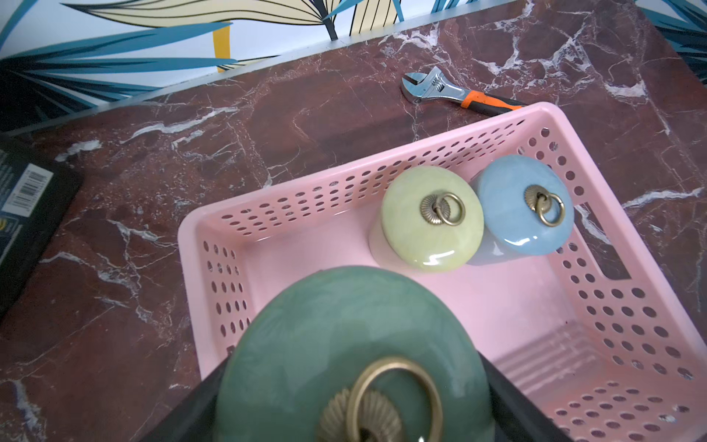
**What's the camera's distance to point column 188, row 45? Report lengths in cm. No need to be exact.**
29 centimetres

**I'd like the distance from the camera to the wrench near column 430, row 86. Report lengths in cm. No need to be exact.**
32 centimetres

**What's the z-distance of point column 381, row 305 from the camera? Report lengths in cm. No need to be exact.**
7 centimetres

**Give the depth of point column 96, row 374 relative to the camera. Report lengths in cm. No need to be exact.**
22 centimetres

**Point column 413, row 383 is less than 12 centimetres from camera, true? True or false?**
True

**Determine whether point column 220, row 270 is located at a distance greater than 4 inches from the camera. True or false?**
True

